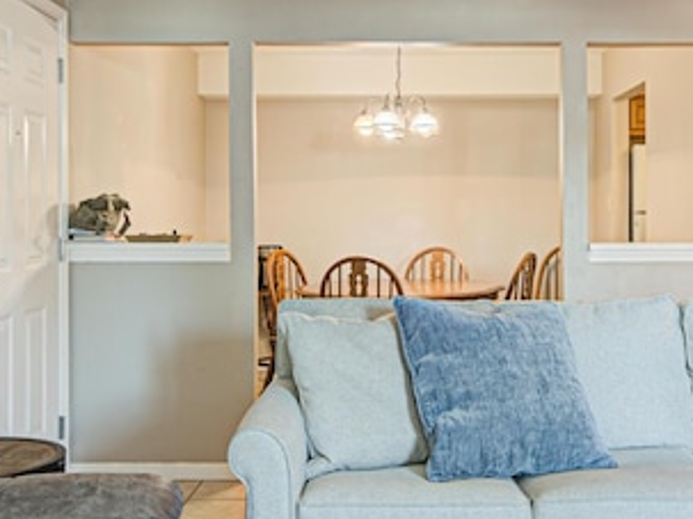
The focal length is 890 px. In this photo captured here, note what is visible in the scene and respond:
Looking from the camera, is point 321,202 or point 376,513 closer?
point 376,513

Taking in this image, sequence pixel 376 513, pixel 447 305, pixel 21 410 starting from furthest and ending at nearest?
pixel 21 410
pixel 447 305
pixel 376 513

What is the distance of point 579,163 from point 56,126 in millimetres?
2390

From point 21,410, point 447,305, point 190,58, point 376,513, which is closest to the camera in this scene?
point 376,513

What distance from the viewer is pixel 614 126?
6.96 meters

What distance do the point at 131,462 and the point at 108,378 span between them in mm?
410

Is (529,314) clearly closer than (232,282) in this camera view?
Yes

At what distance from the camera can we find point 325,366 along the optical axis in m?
2.59

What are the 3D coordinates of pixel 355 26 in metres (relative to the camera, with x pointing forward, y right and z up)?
(4.12, 0.05, 1.09)

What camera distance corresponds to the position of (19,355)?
369cm

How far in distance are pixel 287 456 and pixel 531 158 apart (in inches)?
217

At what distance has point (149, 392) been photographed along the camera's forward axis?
167 inches

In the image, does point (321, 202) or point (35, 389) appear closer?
point (35, 389)

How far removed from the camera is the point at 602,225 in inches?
282

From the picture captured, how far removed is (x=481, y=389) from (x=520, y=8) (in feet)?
7.56

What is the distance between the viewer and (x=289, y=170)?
747 cm

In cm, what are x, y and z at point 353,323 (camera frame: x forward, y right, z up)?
(270, 2, -19)

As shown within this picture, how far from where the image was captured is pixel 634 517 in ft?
7.14

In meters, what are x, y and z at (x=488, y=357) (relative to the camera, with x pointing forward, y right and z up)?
(2.48, 0.40, -0.27)

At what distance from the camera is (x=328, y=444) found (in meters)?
2.50

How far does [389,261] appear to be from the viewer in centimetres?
742

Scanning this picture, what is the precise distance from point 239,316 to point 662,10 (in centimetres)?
245

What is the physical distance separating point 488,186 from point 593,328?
4679 mm
